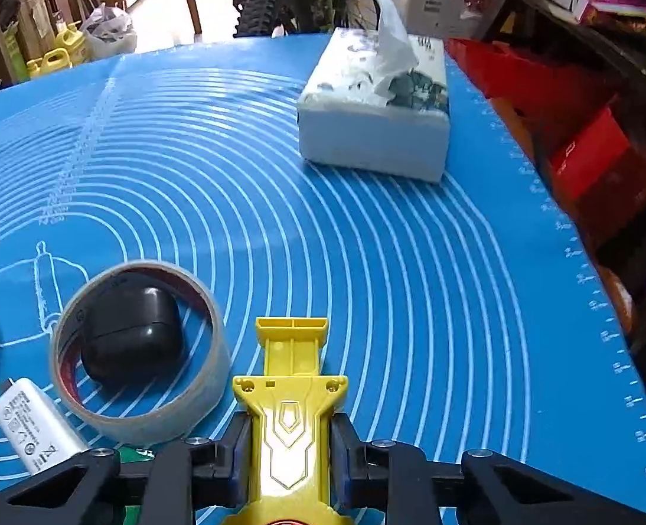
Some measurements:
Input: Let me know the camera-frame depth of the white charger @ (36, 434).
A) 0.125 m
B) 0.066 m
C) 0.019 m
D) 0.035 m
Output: A)
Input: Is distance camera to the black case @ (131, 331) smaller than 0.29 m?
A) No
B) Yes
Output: B)
